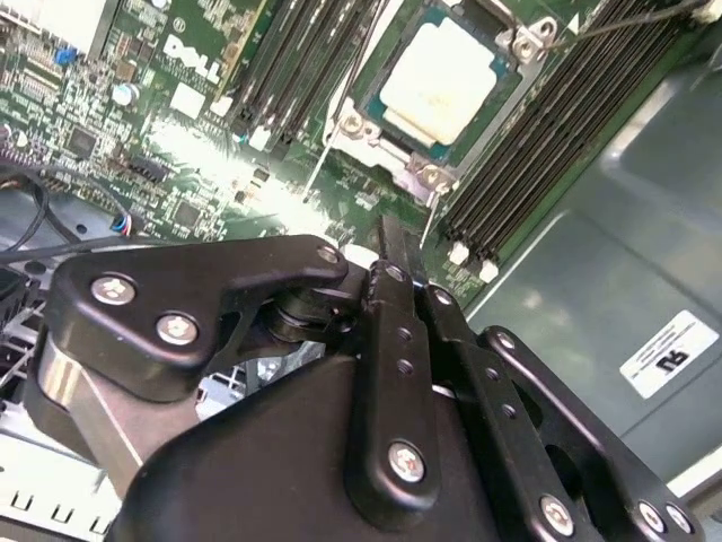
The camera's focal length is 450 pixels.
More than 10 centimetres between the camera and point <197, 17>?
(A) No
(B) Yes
B
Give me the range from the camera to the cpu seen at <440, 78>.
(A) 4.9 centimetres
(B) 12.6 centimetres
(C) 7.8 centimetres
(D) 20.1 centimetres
D
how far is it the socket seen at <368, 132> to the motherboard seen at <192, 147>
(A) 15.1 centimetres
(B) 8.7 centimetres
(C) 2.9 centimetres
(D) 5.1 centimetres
B
